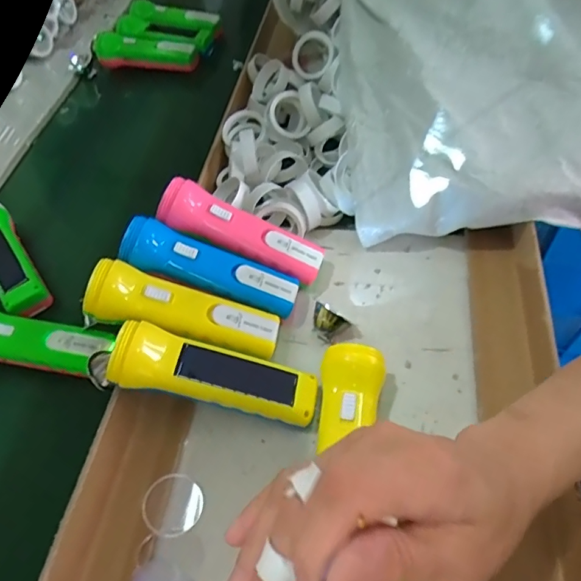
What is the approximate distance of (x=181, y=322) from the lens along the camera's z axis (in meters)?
0.382

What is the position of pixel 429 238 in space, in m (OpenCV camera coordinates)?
(0.139, -0.052, 0.474)

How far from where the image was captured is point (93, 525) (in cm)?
32.8

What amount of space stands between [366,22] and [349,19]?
0.025 m

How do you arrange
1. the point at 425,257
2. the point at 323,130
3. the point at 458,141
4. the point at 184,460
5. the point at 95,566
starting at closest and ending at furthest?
the point at 95,566
the point at 184,460
the point at 458,141
the point at 425,257
the point at 323,130

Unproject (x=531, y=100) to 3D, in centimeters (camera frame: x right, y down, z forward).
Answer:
(21.2, -16.7, 41.7)

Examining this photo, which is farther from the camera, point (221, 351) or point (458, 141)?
point (458, 141)

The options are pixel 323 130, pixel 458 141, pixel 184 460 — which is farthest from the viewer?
pixel 323 130

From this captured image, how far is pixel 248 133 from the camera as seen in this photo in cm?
50.0

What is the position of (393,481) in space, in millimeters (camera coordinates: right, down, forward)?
(34, 63, 156)

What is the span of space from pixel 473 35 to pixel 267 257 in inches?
11.25

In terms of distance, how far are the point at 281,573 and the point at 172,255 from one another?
0.979 ft

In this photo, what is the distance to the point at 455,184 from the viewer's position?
1.384 ft

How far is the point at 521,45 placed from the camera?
429mm

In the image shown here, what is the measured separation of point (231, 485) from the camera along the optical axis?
0.363m

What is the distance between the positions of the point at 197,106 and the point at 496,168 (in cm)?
55.0

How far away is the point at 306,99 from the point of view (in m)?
0.535

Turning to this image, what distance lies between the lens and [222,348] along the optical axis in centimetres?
38.3

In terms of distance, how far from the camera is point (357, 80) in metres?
0.495

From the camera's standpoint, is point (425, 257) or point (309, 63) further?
point (309, 63)

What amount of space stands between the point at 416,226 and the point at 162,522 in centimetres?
33.5

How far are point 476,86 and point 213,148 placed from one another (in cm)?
28.5

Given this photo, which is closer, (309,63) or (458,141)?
(458,141)
